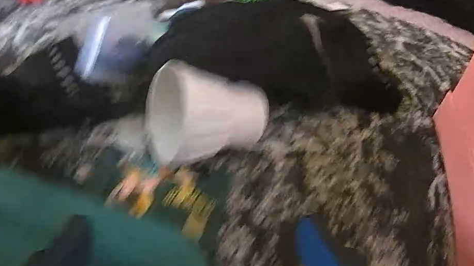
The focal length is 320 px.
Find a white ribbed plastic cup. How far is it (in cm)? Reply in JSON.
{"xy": [197, 114], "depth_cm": 17.8}
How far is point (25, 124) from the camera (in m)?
0.22
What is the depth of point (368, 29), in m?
0.34
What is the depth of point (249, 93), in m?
0.20
